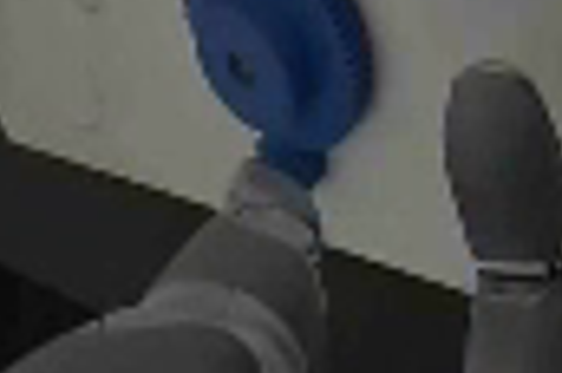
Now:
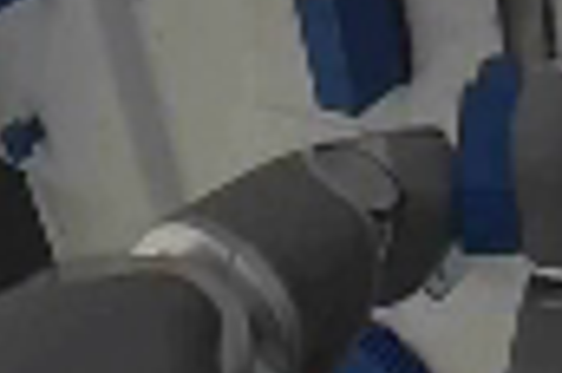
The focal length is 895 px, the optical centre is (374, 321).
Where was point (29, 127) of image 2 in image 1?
out of view
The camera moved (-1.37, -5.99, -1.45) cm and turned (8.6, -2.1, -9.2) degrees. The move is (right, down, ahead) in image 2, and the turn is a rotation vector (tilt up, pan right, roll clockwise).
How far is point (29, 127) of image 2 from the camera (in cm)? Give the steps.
Same point in image 1: out of view, so can't triangulate
Depth: about 33.6 cm
